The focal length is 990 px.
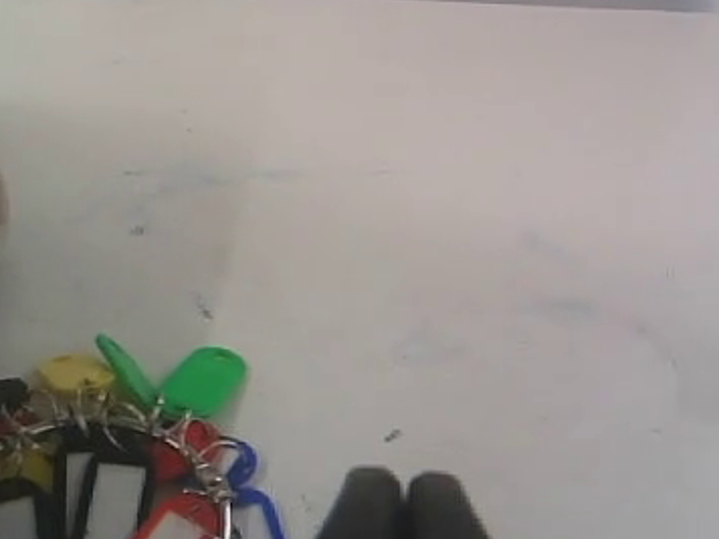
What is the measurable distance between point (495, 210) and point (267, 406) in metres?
0.168

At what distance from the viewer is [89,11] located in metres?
0.686

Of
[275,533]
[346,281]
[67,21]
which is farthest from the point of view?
[67,21]

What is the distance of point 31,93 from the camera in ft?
1.902

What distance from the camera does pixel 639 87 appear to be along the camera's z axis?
59.3 cm

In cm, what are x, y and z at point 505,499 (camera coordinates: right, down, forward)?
(4.9, 7.7, 32.8)

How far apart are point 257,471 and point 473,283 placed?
0.137m

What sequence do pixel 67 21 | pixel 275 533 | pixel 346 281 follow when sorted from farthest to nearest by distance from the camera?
pixel 67 21, pixel 346 281, pixel 275 533

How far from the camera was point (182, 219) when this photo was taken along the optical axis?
472mm

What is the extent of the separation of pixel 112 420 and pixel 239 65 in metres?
0.326

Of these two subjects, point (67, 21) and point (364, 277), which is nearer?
point (364, 277)

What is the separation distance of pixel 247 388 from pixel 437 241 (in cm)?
12.7

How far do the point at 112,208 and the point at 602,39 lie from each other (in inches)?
13.86

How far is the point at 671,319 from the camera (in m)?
0.406

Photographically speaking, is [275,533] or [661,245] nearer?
[275,533]

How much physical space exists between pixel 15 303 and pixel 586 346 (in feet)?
0.767

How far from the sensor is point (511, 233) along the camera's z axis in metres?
0.460

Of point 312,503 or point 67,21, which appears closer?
point 312,503

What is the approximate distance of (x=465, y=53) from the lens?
0.635 meters

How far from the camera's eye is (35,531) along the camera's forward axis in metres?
0.309

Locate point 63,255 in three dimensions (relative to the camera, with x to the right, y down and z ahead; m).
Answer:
(-0.130, -0.006, 0.447)

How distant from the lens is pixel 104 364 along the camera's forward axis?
0.374m

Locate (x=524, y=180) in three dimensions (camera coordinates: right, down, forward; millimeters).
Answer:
(83, -45, 500)
